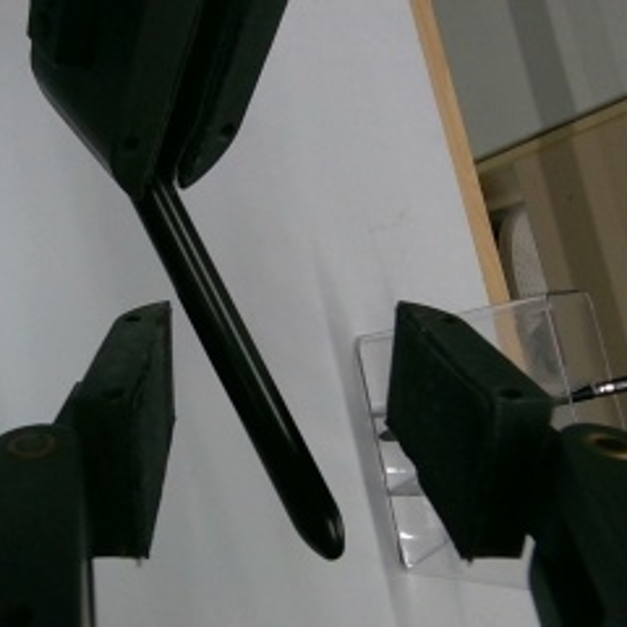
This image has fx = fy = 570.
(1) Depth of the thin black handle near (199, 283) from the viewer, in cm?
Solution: 9.0
